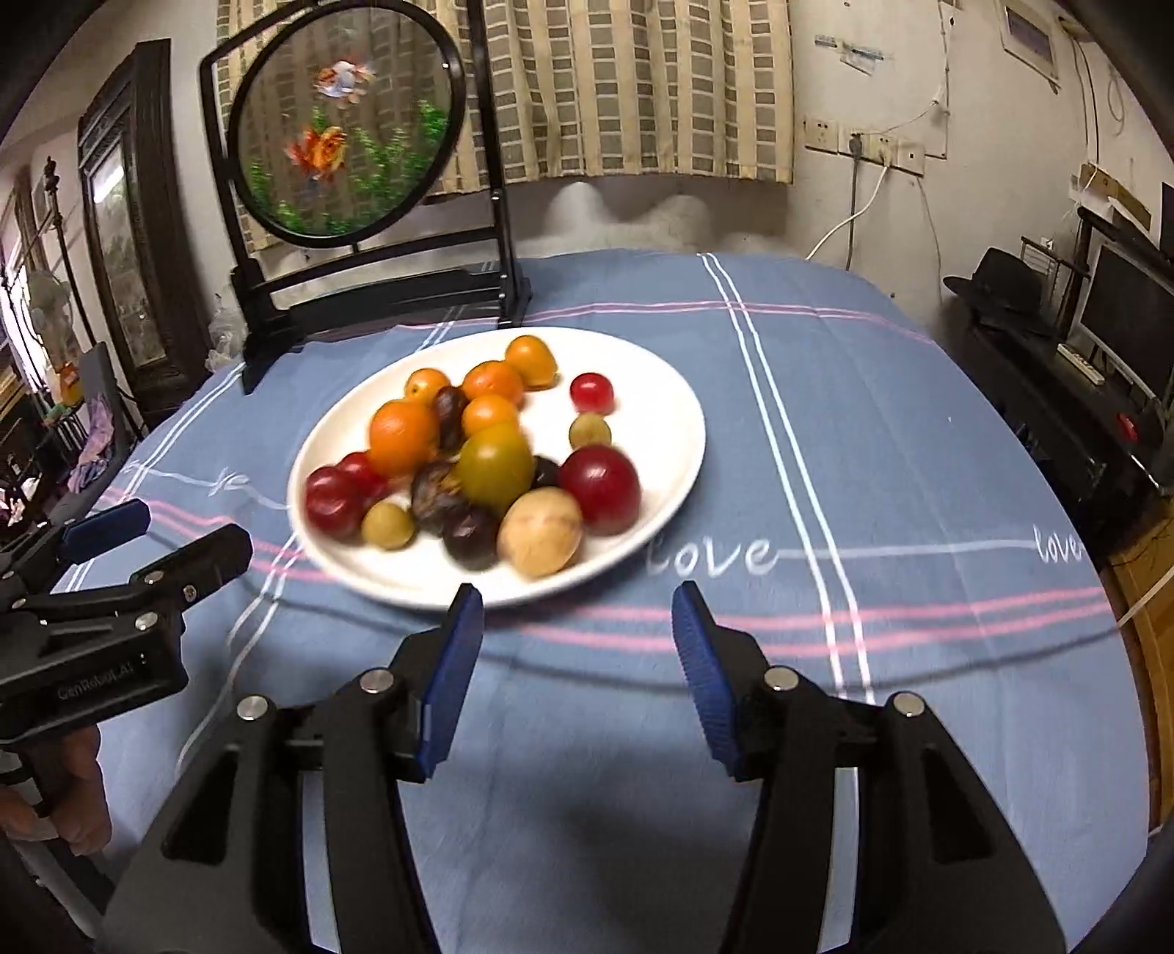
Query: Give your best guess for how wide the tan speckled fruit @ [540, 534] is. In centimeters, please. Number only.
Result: 3.4
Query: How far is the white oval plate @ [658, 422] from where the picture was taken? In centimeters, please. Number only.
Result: 27.3
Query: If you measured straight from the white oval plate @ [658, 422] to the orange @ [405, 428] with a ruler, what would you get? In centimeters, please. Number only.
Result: 14.9
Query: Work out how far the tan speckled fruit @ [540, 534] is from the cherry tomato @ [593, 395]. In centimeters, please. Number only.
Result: 13.0
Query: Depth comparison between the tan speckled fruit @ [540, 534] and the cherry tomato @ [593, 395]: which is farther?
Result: cherry tomato
